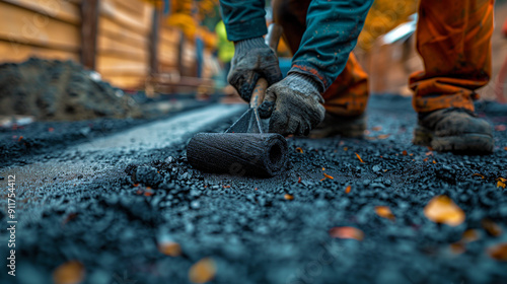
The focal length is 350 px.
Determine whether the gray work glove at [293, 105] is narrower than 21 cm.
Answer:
Yes
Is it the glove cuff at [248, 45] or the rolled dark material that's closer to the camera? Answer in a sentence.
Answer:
Of the glove cuff at [248, 45] and the rolled dark material, the shallower in depth is the rolled dark material.
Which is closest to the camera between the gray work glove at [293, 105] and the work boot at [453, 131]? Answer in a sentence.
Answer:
From the camera's viewpoint, the closer of the gray work glove at [293, 105] and the work boot at [453, 131] is the gray work glove.
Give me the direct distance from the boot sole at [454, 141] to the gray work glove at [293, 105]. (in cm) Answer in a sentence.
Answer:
The segment joining the boot sole at [454, 141] and the gray work glove at [293, 105] has a length of 46.6 cm.
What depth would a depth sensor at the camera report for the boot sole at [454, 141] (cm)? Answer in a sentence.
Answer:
The distance from the camera to the boot sole at [454, 141] is 90.4 cm.
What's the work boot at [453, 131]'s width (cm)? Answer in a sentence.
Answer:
The work boot at [453, 131] is approximately 11.0 cm in width.
